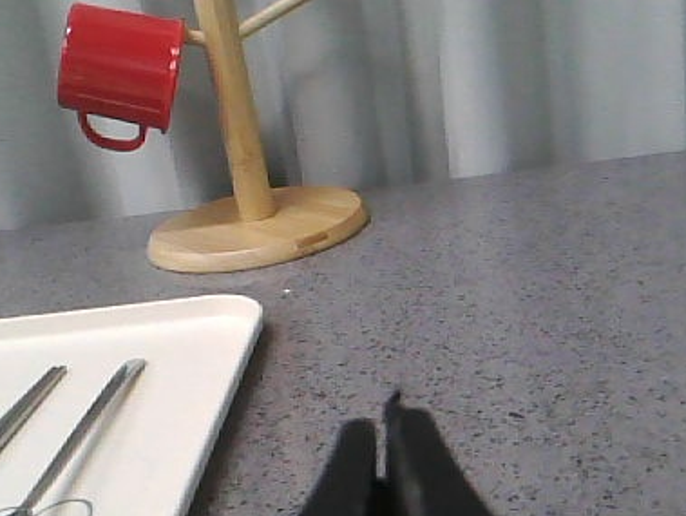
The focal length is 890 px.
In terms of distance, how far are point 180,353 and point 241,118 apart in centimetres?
20.0

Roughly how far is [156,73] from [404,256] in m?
0.187

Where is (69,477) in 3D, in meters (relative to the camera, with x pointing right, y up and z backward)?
(-0.104, -0.083, -0.348)

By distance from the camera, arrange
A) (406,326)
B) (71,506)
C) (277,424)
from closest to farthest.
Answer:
(71,506)
(277,424)
(406,326)

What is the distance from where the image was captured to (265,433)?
355mm

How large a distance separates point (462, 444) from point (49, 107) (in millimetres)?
507

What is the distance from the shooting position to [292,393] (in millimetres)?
382

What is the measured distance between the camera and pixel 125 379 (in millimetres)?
413

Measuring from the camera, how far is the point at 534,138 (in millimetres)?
661

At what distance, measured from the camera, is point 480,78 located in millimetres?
638

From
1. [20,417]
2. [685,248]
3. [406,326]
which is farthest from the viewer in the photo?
[685,248]

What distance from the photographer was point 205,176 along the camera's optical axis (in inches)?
27.71

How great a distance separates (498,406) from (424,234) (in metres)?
0.221

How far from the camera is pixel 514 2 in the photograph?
625 millimetres

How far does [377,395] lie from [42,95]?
18.02 inches

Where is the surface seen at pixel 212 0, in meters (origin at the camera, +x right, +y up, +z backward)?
(-0.081, 0.160, -0.554)

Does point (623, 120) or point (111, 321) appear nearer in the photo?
point (111, 321)

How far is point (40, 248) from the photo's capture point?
65.0 centimetres

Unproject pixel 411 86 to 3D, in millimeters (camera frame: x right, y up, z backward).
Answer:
(52, 129, -664)

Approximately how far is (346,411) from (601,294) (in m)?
0.148

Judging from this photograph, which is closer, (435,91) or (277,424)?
(277,424)

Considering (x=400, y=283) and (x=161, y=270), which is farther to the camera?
(x=161, y=270)

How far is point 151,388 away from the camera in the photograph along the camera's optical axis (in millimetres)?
407
